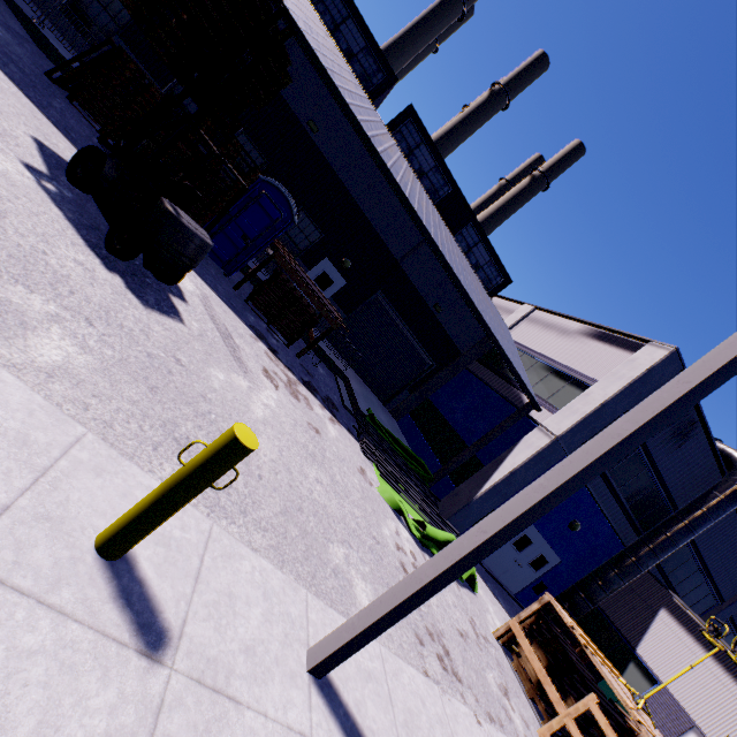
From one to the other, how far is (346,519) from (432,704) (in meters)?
2.67

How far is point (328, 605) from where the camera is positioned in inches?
169

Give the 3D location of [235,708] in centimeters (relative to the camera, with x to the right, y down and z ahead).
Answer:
(-87, 223, 241)

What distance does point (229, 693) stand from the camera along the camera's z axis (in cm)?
245

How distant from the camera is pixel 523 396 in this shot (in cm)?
1577

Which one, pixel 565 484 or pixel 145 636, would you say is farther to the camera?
pixel 565 484

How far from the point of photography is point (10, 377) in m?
2.65

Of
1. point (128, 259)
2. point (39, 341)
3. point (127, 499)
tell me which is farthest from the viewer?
point (128, 259)

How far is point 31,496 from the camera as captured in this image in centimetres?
223

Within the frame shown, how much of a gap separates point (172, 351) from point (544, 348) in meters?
16.4

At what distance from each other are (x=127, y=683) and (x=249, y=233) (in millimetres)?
10563

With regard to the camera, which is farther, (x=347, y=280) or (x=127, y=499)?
(x=347, y=280)

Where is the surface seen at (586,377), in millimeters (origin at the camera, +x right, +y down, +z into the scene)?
(8522, 337, 14391)

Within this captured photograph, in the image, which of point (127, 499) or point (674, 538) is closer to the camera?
point (127, 499)

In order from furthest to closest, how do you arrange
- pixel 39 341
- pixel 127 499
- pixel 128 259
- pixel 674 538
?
1. pixel 674 538
2. pixel 128 259
3. pixel 39 341
4. pixel 127 499

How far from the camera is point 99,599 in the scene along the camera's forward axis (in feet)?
7.12

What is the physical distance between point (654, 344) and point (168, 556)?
15940mm

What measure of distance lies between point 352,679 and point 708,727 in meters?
15.8

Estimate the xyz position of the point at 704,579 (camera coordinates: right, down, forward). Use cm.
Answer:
(1652, 1040, 1814)

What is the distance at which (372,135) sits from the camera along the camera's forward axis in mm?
10852

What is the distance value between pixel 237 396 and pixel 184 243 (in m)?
2.54

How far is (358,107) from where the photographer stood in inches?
440

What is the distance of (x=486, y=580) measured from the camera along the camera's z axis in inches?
524
